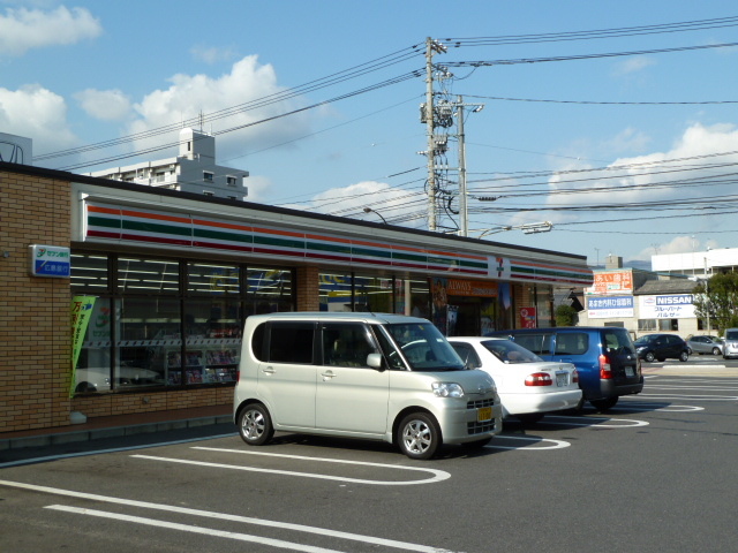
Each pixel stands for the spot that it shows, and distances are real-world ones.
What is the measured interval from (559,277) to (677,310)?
4225 centimetres

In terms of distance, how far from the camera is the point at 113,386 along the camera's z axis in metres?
15.3

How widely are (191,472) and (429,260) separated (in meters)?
13.4

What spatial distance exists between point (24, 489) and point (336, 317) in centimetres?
461

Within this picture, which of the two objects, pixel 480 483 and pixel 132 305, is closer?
pixel 480 483

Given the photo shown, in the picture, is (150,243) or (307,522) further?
(150,243)

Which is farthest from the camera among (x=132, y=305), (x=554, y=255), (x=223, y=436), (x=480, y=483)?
(x=554, y=255)

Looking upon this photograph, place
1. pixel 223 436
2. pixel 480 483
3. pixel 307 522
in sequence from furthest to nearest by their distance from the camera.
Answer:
pixel 223 436
pixel 480 483
pixel 307 522

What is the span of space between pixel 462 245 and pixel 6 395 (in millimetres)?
14442

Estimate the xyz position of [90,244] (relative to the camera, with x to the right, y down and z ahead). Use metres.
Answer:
(-5.11, -0.58, 14.70)

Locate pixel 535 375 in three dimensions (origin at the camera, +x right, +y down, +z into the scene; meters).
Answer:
(2.64, 1.56, 12.69)

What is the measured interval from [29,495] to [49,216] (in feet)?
21.7

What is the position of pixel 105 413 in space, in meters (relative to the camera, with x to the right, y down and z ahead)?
(-4.93, 2.56, 14.99)

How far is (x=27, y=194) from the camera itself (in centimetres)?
1347

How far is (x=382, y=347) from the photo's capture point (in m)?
10.9

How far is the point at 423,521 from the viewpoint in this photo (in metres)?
7.00

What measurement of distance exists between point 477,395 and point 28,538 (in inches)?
228

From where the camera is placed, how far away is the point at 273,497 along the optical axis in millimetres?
8188

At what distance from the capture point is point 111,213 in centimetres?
1419

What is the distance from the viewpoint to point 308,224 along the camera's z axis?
60.7 ft

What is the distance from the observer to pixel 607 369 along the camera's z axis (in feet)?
48.3

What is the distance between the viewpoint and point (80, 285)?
14.8 m

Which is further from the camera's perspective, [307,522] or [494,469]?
[494,469]
